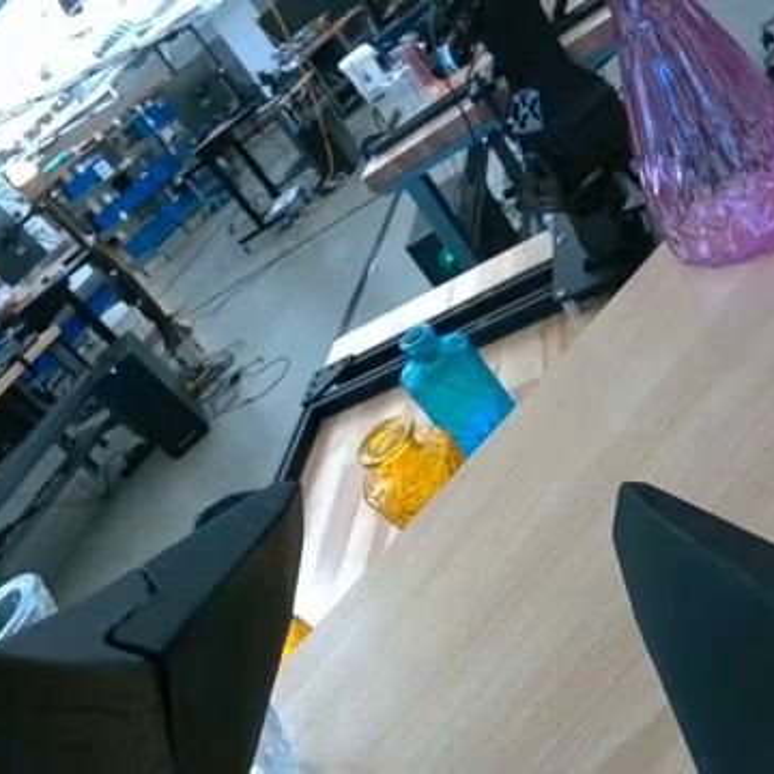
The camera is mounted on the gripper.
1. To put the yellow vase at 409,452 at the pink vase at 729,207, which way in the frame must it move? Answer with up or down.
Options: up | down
up
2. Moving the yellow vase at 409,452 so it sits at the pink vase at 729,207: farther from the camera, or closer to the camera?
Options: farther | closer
closer
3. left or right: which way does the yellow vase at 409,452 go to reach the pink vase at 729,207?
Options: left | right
right
